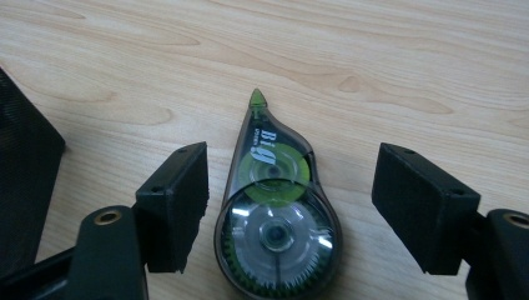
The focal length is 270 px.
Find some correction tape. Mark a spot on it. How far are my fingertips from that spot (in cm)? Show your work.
Where the fingertips would meet: at (285, 165), depth ≈ 11.2 cm
Correction tape: at (275, 211), depth ≈ 10.8 cm
Forward = object depth - fingertip depth = 10.8 - 11.2 = -0.4 cm
Right of the fingertips ≈ -0.4 cm
Down from the fingertips ≈ 1.8 cm
Distance = √(forward² + right² + down²) = √((-0.4)² + (-0.4)² + 1.8²) = 1.9 cm
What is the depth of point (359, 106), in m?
0.155
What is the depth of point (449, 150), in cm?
13.9
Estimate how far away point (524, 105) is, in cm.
15.4
